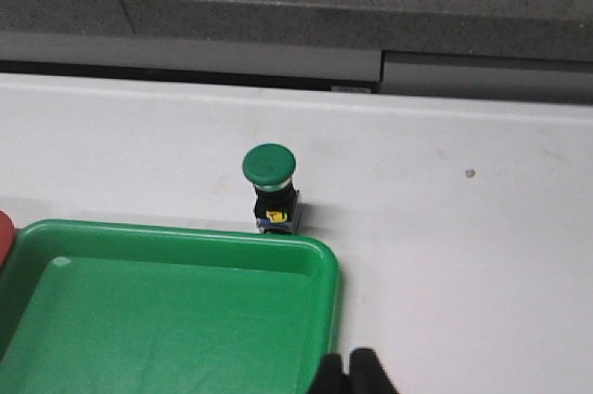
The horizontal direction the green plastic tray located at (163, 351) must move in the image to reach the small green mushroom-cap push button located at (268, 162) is right.
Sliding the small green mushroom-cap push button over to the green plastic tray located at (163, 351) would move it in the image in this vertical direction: down.
